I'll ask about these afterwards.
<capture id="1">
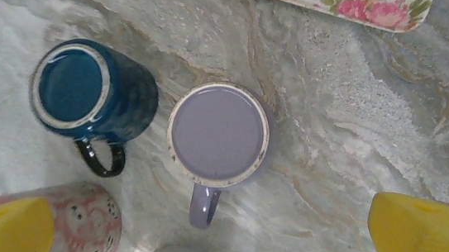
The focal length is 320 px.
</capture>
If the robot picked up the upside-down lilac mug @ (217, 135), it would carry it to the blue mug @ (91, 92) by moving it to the left in the frame.
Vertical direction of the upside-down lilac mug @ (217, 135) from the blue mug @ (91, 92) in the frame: down
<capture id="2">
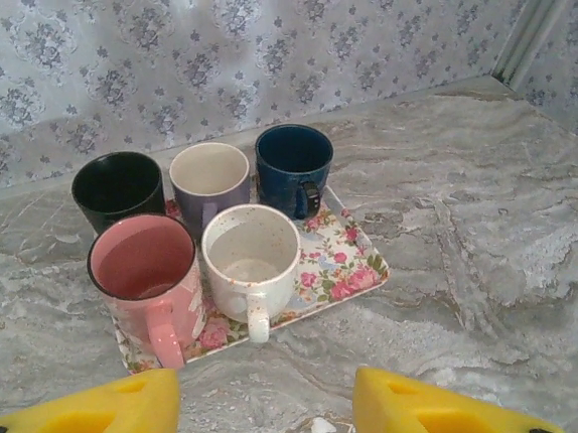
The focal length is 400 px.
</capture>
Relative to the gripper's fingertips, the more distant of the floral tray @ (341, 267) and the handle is the floral tray.
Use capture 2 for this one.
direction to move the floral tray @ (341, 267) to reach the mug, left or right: left
